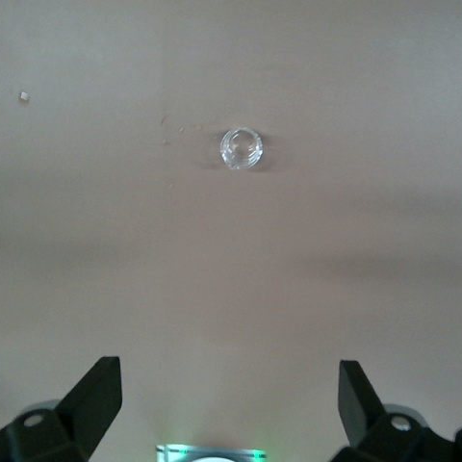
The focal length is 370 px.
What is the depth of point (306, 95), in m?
0.475
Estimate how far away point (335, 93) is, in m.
0.473
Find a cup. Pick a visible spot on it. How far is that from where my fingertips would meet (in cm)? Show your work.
Where the fingertips would meet: pixel (232, 368), depth: about 16.4 cm
Cup: pixel (241, 150), depth: about 49.8 cm
Ahead = object depth - fingertip depth = 49.8 - 16.4 = 33.4 cm
Right of the fingertips: about -1.1 cm
Down from the fingertips: about -16.9 cm
Distance = sqrt(ahead^2 + right^2 + down^2) = sqrt(33.4^2 + (-1.1)^2 + (-16.9)^2) = 37.4 cm
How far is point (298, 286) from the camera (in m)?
0.560
